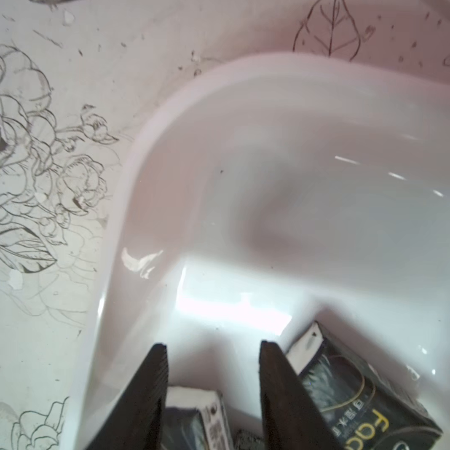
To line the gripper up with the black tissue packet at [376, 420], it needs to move 3 inches right.
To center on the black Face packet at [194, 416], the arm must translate left.
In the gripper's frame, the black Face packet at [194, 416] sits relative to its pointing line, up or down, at 3 inches down.
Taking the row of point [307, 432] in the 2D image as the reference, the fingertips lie above it.
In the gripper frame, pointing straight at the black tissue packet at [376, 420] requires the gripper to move down.
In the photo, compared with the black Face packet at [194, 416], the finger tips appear higher.
